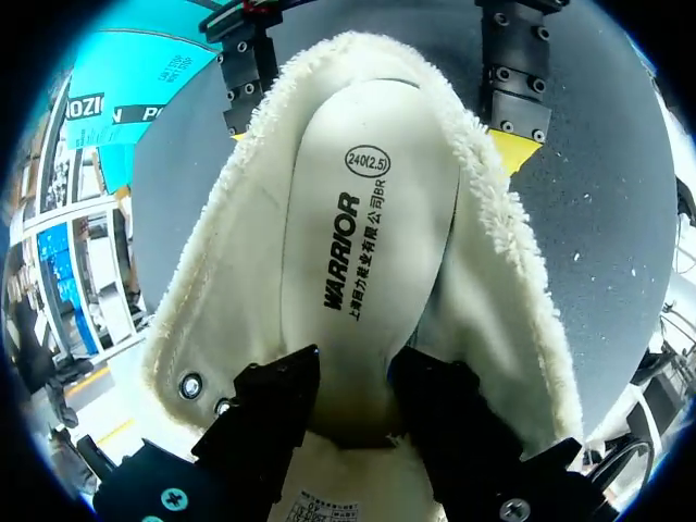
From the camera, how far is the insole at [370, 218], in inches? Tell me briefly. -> I'd say 3.3 inches.
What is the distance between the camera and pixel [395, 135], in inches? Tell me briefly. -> Around 2.9 inches.
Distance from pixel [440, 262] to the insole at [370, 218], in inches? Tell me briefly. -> That's roughly 1.2 inches.
